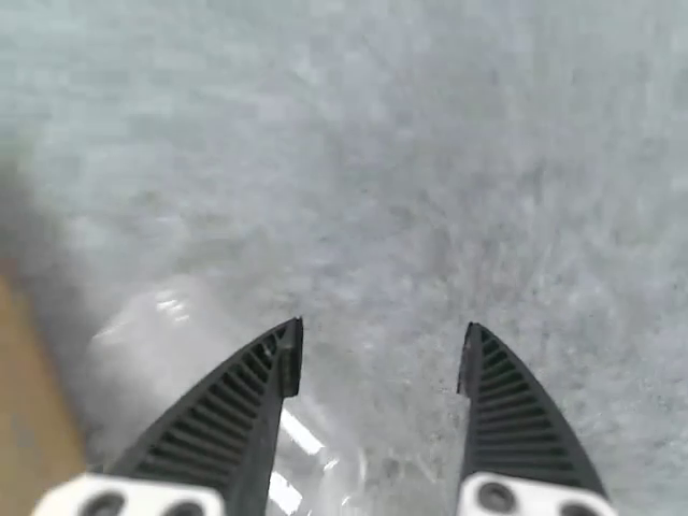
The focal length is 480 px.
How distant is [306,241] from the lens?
17.9 cm

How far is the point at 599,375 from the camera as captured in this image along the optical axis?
0.564 ft

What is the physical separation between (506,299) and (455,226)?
0.105 ft

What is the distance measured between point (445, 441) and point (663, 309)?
0.294 feet

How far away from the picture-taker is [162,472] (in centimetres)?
8.1

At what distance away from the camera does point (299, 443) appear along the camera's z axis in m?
0.178

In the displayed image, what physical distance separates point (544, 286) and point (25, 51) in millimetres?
227

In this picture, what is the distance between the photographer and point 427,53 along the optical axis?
17.5cm

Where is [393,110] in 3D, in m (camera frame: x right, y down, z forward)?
(0.015, -0.054, 0.176)

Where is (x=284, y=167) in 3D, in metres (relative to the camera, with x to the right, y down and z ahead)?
(-0.026, -0.034, 0.182)

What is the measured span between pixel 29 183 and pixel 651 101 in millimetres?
236

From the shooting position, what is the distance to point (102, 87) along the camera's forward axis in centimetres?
19.8

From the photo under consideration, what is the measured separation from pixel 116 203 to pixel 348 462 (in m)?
0.135

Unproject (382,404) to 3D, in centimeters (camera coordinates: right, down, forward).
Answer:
(1.1, 5.3, 17.6)

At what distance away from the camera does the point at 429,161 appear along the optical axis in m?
0.175

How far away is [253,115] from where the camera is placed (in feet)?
0.610

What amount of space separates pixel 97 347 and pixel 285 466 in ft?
0.279

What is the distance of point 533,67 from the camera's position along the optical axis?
0.563ft
